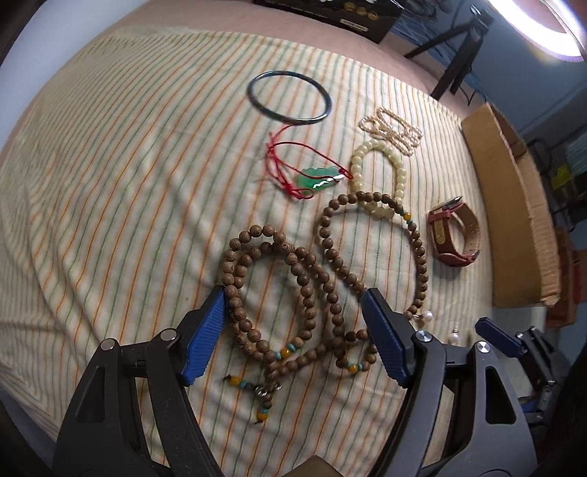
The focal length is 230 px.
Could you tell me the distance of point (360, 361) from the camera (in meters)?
0.116

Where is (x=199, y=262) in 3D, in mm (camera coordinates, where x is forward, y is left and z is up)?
(112, 50, -16)

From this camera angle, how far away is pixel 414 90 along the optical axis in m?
0.220

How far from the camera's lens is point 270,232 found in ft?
0.400

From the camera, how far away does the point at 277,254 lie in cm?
12.2

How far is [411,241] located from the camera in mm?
147

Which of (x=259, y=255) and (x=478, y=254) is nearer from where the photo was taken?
(x=259, y=255)

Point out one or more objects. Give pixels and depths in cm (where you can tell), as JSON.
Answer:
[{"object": "small pearl strand", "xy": [392, 128]}, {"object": "striped cloth", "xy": [110, 205], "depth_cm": 10.4}, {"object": "dark bangle", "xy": [289, 97]}, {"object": "long brown wooden bead necklace", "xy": [323, 278]}, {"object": "cream bead bracelet", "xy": [381, 177]}]

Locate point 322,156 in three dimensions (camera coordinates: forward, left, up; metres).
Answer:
(0.149, -0.019, 0.051)

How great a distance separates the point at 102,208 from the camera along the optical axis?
0.333ft

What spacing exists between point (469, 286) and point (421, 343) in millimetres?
141

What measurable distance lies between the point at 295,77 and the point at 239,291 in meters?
0.182

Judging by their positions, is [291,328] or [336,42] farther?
[336,42]

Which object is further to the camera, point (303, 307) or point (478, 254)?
point (478, 254)

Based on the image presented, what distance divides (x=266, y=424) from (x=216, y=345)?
0.188 ft

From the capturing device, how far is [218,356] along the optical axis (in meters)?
0.101

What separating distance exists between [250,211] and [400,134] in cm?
15.6

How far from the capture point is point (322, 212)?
136mm
